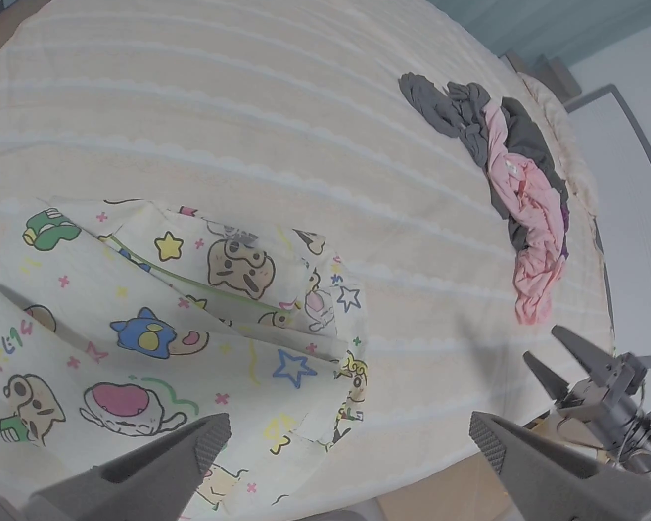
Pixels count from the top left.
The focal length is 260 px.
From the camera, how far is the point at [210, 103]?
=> Close to 24.6 centimeters.
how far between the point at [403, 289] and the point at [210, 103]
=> I get 29.5 centimeters.
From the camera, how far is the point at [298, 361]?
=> The depth is 16.1 centimeters.
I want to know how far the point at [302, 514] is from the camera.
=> About 17.1 centimeters.
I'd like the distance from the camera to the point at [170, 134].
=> I'd say 22.0 centimeters.
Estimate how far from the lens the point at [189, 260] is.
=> Around 18.5 centimeters.
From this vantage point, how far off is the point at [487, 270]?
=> Around 36.4 centimeters.
